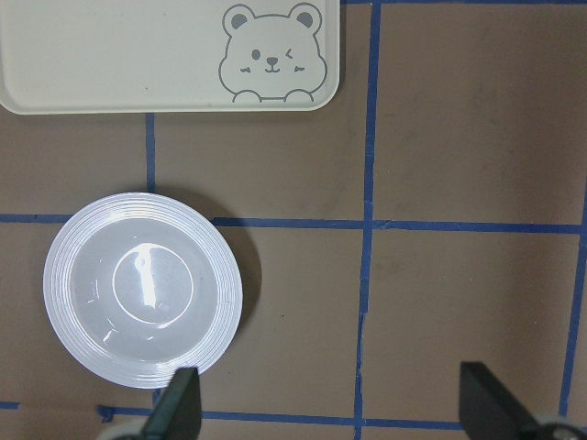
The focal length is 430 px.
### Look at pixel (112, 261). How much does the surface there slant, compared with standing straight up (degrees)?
67

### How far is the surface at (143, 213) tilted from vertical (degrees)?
73

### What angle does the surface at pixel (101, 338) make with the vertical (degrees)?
61

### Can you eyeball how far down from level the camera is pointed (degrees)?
81

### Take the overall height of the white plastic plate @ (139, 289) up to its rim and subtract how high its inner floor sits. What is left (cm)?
2.8

